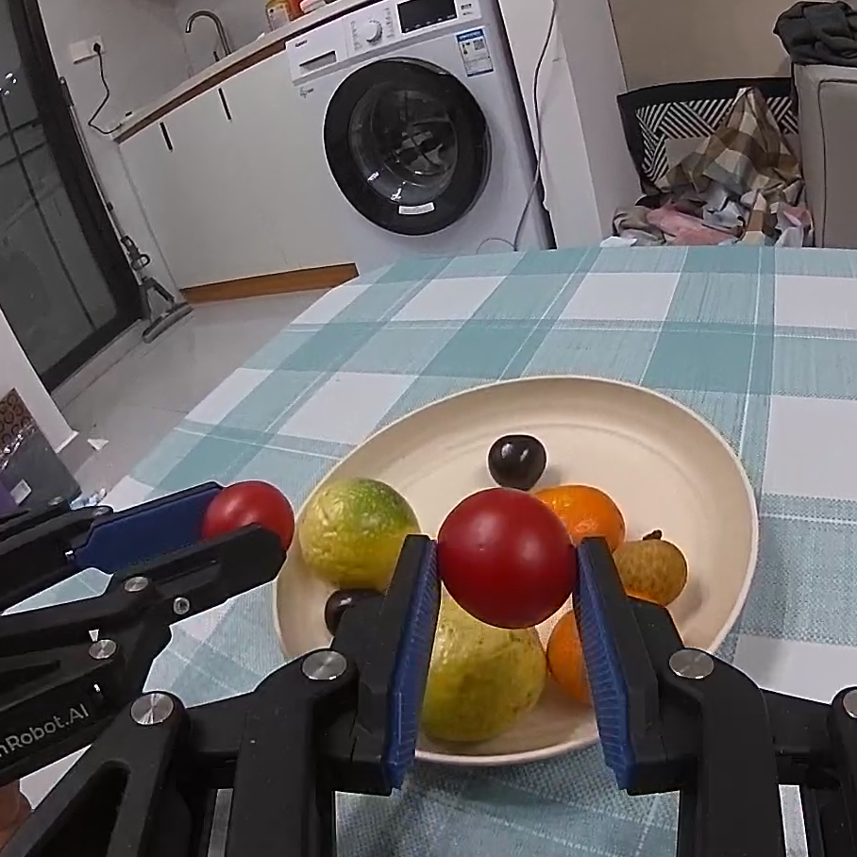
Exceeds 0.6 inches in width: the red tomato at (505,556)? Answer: Yes.
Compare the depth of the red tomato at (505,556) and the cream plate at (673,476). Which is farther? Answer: cream plate
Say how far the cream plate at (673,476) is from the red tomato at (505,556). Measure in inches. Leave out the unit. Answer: 6.2
